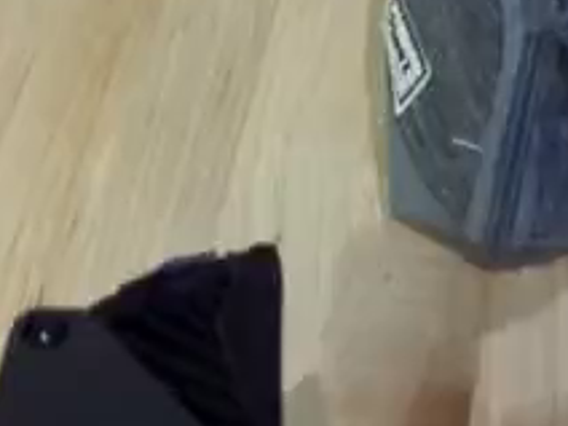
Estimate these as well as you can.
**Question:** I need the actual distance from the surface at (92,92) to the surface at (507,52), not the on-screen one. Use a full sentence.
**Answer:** The surface at (92,92) and the surface at (507,52) are 0.175 metres apart.

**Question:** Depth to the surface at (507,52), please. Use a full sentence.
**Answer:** As far as I can tell, the surface at (507,52) is 0.246 metres from the camera.

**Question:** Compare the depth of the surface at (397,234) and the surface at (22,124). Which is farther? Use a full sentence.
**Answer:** For the surface at (397,234) versus the surface at (22,124), the deeper object is the surface at (22,124).

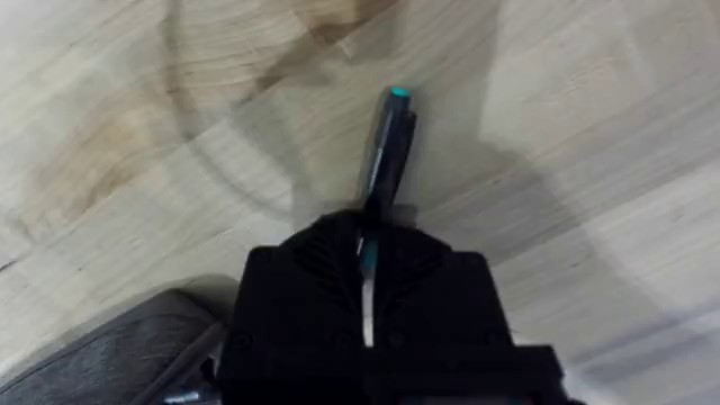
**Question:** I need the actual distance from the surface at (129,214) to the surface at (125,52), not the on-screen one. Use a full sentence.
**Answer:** The surface at (129,214) and the surface at (125,52) are 0.080 metres apart.

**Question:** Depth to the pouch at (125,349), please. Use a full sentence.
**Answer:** As far as I can tell, the pouch at (125,349) is 0.208 metres from the camera.

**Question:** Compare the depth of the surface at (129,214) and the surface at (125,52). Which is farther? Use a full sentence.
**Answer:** For the surface at (129,214) versus the surface at (125,52), the deeper object is the surface at (129,214).

